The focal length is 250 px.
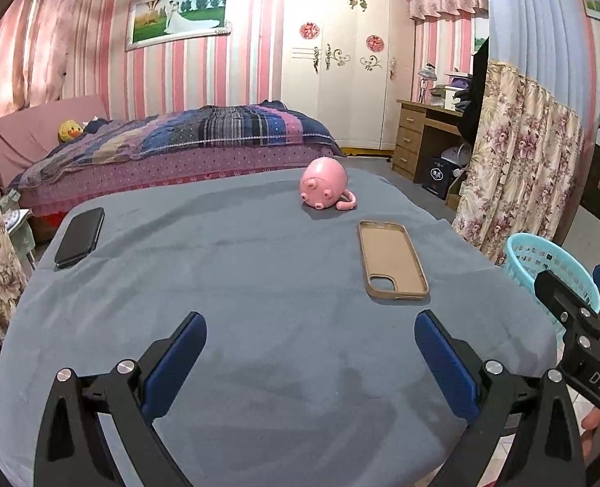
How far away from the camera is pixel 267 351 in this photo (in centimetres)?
20.1

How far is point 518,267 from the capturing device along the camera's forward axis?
28.8 cm

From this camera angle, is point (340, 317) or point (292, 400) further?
point (340, 317)

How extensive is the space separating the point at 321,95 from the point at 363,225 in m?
2.484

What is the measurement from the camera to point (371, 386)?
0.574 ft

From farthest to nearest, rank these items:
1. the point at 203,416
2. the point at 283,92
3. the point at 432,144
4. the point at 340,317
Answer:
1. the point at 283,92
2. the point at 432,144
3. the point at 340,317
4. the point at 203,416

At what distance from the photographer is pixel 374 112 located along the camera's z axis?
255.4 centimetres

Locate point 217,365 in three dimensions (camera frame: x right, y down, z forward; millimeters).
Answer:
(-69, 100, 186)

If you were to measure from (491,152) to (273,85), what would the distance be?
2.736 meters

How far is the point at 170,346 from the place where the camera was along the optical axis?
0.259ft

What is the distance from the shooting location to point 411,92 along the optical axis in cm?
248.1

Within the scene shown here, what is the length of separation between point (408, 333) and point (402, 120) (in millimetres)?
2421

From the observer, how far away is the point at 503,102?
581 mm

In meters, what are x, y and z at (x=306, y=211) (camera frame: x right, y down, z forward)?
(0.011, -0.053, 0.415)

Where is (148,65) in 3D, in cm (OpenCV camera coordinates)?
(-184.5, -212.3, 209.5)

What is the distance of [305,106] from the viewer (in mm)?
2373

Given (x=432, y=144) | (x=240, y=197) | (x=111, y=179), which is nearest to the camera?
(x=240, y=197)

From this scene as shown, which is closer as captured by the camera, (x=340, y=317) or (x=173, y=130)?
(x=340, y=317)

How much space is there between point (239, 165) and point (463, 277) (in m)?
1.151

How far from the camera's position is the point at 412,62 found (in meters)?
2.260

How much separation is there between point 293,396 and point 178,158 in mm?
1236

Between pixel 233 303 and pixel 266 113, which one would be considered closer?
pixel 233 303

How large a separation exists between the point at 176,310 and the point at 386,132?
306.5cm
